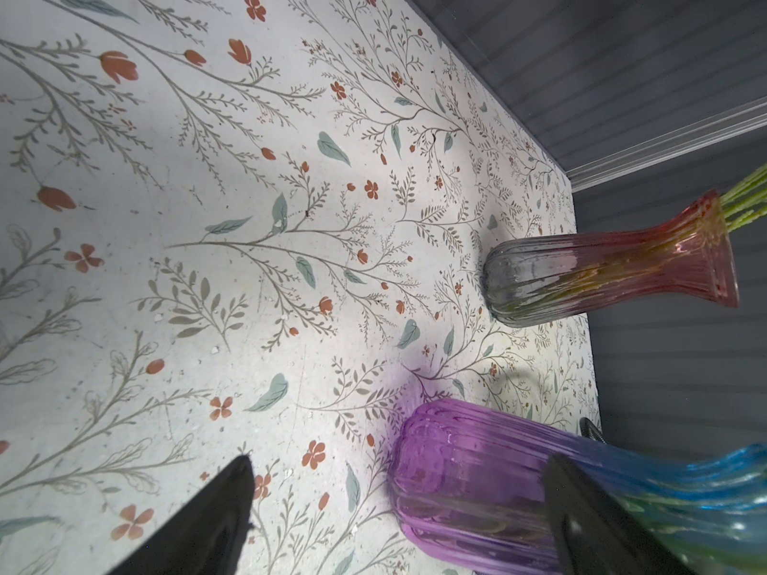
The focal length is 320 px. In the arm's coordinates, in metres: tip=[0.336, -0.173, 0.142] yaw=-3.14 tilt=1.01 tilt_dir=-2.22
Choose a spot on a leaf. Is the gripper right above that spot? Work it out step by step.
Leaf: at (278, 388)
Going straight down, the gripper lands at: (236, 432)
Gap right in the picture ≈ 0.022 m
Gap up in the picture ≈ 0.022 m
Picture right, in the arm's axes = (cos(yaw), sin(yaw)) = (cos(-3.14), sin(-3.14)) = (-1.000, -0.002)
Picture up, in the arm's axes = (-sin(yaw), cos(yaw)) = (0.002, -1.000)
Move = gap right × picture right + gap up × picture up = 0.022 × (-1.000, -0.002) + 0.022 × (0.002, -1.000) = (-0.022, -0.022) m
Goal = tip + move = (0.336, -0.173) + (-0.022, -0.022) = (0.314, -0.195) m
Length of the move = √((-0.022)² + (-0.022)²) = 0.031 m
Lined up (within 0.02 m)? 0.031 ≥ 0.02, so no
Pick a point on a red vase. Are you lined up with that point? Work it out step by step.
Red vase: at (550, 278)
Going straight down, the gripper lands at: (236, 432)
Gap right in the picture ≈ 0.274 m
Gap up in the picture ≈ 0.126 m
Picture right, in the arm's axes = (cos(yaw), sin(yaw)) = (cos(-3.14), sin(-3.14)) = (-1.000, -0.002)
Picture up, in the arm's axes = (-sin(yaw), cos(yaw)) = (0.002, -1.000)
Move = gap right × picture right + gap up × picture up = 0.274 × (-1.000, -0.002) + 0.126 × (0.002, -1.000) = (-0.274, -0.127) m
Goal = tip + move = (0.336, -0.173) + (-0.274, -0.127) = (0.062, -0.300) m
Length of the move = √((-0.274)² + (-0.127)²) = 0.302 m
Lined up (within 0.02 m)? 0.302 ≥ 0.02, so no
